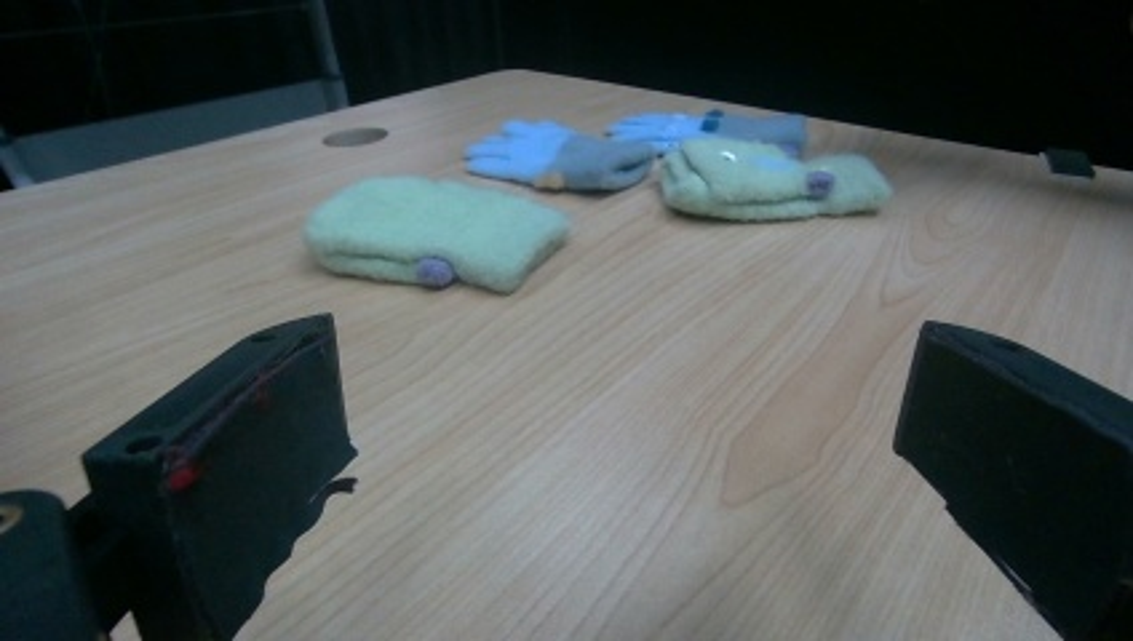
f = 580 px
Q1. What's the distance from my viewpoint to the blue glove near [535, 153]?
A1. Somewhere near 37.1 centimeters.

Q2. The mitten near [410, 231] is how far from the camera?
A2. That's 25.8 centimeters.

